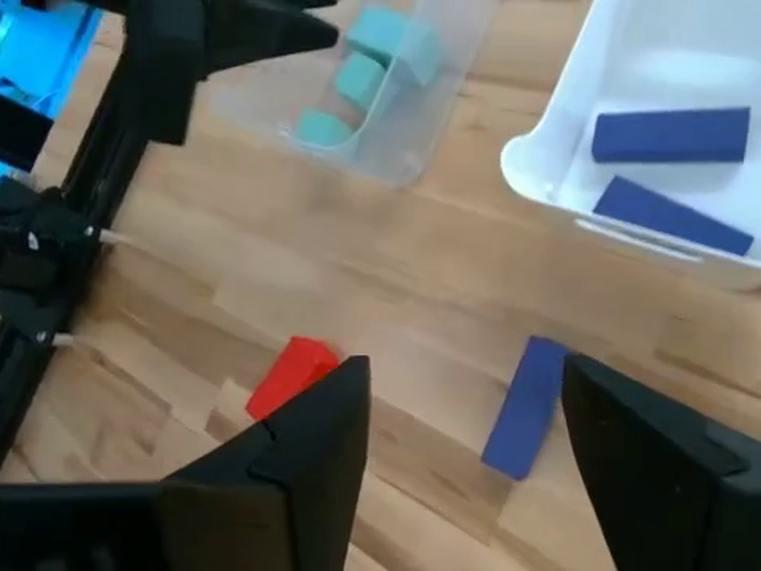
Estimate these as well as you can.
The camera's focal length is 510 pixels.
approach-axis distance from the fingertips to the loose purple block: 142 millimetres.
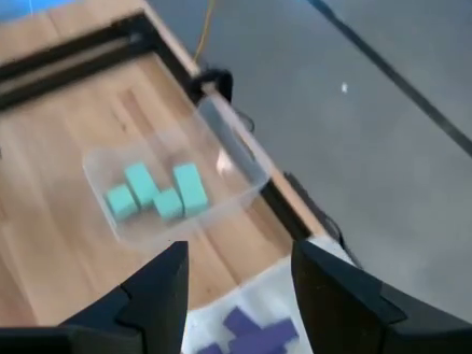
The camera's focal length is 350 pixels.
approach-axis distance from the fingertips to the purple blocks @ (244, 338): 209 millimetres.
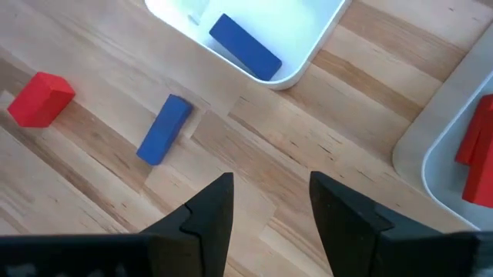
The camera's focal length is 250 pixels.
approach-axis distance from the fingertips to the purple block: 160 millimetres.
